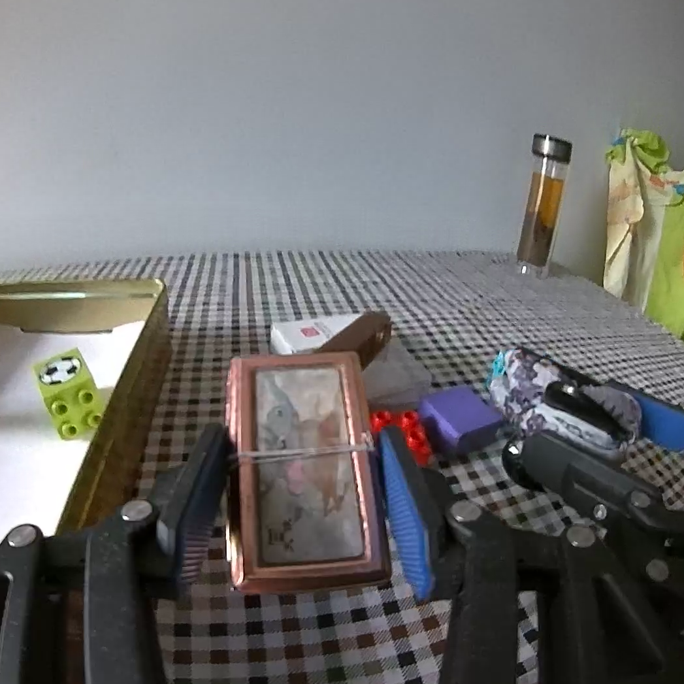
Q1. What's the camera's distance to the copper-framed case at (260, 384)?
[1] 120 millimetres
[2] 55 millimetres
[3] 259 millimetres
[4] 26 millimetres
A1. [1]

Q2. Not the length, the width: how wide is the copper-framed case at (260, 384)?
[1] 40 millimetres
[2] 12 millimetres
[3] 7 millimetres
[4] 22 millimetres
A2. [1]

